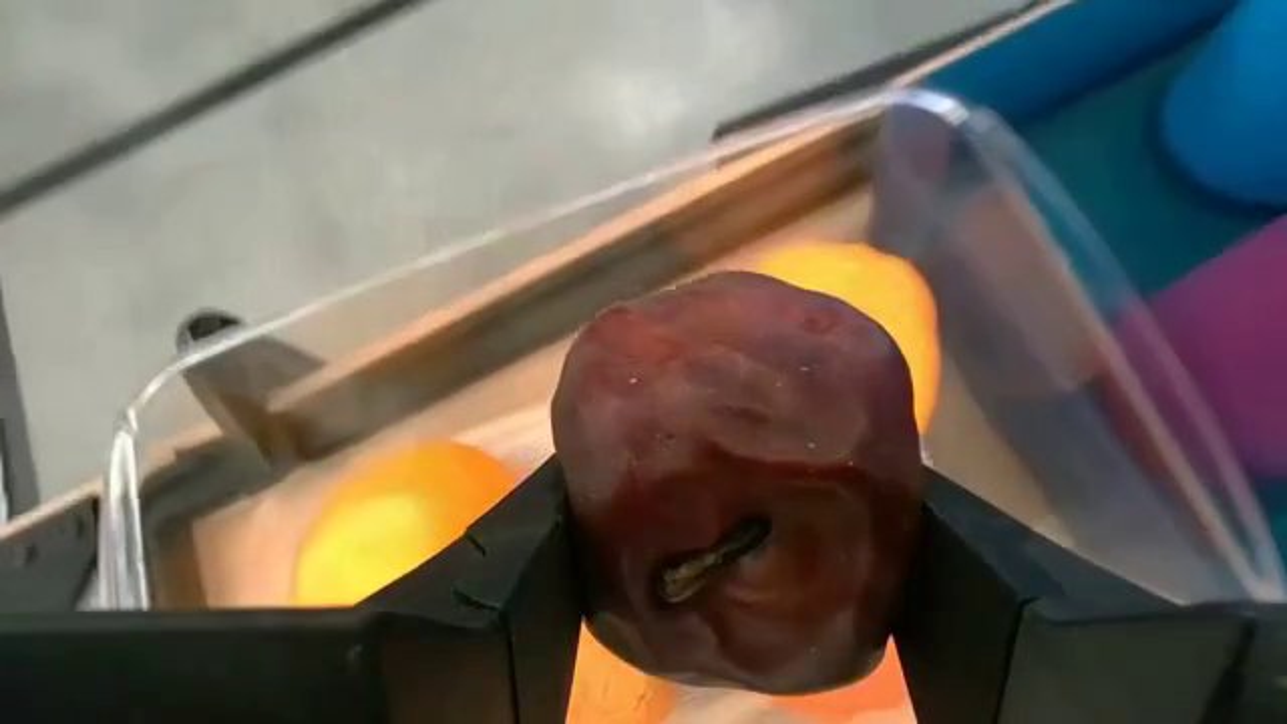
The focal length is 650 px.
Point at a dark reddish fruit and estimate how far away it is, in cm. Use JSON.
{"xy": [739, 443], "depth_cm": 8.2}
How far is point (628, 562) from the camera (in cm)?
8.5
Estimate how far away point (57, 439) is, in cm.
123.0
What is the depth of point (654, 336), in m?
0.092
